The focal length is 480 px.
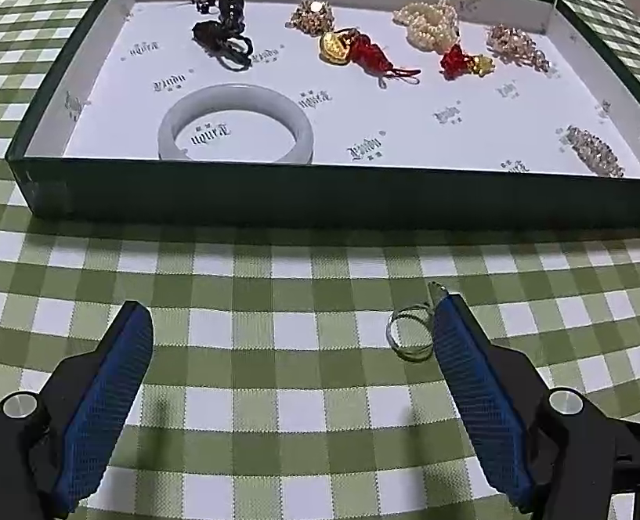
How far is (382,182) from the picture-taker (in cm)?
16.5

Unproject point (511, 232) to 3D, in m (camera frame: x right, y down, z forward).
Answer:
(0.084, -0.010, 0.200)

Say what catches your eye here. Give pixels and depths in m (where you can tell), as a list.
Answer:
- pale bangle (237, 135)
- green-walled tray (367, 194): 0.170 m

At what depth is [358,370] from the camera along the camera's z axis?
0.514ft

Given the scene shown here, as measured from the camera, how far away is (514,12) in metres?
0.314

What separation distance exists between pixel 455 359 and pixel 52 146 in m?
0.177

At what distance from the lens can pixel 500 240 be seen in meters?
0.197

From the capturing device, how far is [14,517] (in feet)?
0.170

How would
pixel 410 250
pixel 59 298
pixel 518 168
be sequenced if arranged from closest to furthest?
pixel 59 298 < pixel 410 250 < pixel 518 168

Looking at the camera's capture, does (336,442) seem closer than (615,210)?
Yes

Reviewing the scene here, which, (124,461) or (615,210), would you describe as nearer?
(124,461)

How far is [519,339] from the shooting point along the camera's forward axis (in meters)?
0.170

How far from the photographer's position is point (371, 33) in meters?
0.285

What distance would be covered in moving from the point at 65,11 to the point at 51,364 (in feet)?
0.865

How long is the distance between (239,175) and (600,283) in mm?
162

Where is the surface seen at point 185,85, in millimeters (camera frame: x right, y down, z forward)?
(-70, -89, 230)

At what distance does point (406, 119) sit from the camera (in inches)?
9.25

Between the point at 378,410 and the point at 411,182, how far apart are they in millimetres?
79
